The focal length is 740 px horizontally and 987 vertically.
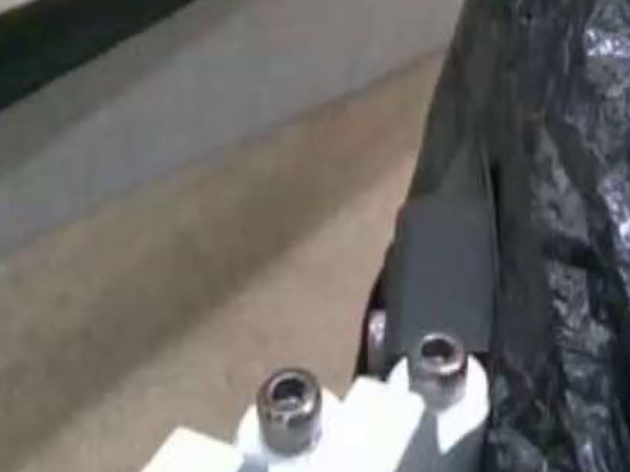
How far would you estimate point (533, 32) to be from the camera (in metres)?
0.107

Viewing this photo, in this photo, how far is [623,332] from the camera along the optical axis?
89 mm

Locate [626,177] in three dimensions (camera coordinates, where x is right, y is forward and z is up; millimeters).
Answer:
(42, 95, 6)

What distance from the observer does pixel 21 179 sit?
56.3 centimetres

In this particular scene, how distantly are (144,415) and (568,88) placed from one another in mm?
482

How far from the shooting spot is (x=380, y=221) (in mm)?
644

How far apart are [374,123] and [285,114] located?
85mm

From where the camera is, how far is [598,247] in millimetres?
93

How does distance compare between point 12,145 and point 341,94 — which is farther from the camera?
point 341,94

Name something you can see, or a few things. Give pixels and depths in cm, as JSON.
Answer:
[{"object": "trash bin", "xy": [608, 77], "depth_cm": 9.9}]

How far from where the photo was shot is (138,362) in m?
0.564

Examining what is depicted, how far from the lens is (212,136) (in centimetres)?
63.6

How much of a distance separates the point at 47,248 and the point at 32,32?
23.4cm

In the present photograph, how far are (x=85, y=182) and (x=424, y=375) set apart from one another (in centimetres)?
53.4

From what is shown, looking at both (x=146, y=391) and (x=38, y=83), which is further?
(x=146, y=391)

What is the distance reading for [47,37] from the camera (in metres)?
0.404

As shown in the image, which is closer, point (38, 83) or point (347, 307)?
point (38, 83)

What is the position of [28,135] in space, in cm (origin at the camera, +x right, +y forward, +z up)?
(-19.2, 54.4, 5.3)
